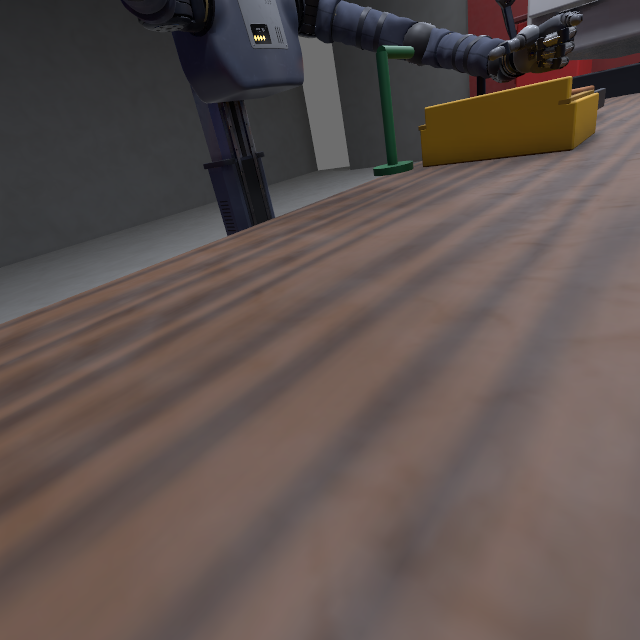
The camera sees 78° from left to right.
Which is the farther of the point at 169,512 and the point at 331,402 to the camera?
the point at 331,402

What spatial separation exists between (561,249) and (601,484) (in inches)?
6.69

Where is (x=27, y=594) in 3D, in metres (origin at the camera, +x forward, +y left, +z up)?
(0.093, 0.069, -0.065)

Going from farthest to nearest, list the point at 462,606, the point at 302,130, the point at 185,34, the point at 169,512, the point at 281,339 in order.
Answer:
1. the point at 302,130
2. the point at 185,34
3. the point at 281,339
4. the point at 169,512
5. the point at 462,606

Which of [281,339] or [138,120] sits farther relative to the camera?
[138,120]

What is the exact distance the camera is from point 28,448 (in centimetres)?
14.6

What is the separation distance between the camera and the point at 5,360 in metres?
0.231

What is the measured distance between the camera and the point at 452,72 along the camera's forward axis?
736.5 centimetres

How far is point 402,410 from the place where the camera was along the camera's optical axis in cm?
12.6

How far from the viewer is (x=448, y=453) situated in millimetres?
107

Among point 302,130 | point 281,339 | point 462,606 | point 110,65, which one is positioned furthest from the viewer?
point 302,130

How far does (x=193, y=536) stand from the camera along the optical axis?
0.099 meters

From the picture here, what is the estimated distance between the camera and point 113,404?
0.536 feet

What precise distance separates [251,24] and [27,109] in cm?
741.5

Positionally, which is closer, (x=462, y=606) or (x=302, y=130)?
(x=462, y=606)

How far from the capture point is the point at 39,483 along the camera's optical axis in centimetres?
12.8

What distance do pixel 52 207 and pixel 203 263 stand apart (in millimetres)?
7879

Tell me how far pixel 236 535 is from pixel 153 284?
0.266 m

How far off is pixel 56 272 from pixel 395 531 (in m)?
5.949

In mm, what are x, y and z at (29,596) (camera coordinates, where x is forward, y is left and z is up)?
(92, 69, -65)

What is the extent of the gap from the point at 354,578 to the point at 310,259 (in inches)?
9.47

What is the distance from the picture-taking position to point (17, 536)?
109 millimetres

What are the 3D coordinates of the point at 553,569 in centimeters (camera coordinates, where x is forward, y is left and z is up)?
(7.7, -4.6, -4.9)
